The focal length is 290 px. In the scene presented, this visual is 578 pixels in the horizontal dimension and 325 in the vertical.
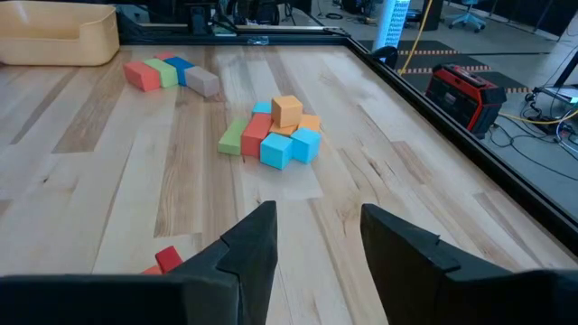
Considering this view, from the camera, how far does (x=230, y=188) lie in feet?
1.07

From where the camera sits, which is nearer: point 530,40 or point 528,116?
point 528,116

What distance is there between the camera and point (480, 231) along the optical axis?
306 mm

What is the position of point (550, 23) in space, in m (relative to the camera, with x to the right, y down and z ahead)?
(3.637, -2.010, 4.125)

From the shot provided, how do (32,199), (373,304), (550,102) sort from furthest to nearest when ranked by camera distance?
(550,102), (32,199), (373,304)

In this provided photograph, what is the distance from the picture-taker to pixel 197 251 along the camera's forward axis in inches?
10.30

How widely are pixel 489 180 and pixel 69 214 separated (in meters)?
0.48

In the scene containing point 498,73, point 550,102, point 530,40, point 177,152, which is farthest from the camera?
point 530,40

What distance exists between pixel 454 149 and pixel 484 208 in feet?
0.39

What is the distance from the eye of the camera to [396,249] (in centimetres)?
8.0

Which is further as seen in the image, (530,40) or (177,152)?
(530,40)

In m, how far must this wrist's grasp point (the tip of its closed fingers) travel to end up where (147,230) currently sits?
0.23

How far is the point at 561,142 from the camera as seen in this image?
223.5 cm

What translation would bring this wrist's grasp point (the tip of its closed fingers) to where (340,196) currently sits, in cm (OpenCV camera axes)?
(4.1, 1.7, 22.2)

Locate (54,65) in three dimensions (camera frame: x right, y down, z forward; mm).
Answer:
(-437, -181, 529)

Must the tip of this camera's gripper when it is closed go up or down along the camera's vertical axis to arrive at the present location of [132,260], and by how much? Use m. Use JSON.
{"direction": "down", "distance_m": 0.064}

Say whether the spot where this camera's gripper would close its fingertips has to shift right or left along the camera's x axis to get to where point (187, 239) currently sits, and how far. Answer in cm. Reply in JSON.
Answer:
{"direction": "left", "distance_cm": 10.9}

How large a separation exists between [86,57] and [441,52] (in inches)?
150.73

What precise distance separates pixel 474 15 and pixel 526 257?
5.94m

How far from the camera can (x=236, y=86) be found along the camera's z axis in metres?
0.53

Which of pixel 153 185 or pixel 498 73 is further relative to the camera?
pixel 498 73

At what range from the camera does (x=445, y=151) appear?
0.42m

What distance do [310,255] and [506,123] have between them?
2.81 m

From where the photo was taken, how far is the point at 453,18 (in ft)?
15.46

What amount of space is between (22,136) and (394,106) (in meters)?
0.55

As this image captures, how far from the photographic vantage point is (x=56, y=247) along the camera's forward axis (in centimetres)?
25.3

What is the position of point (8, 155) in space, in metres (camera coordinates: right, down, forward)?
(-0.333, -0.010, 0.339)
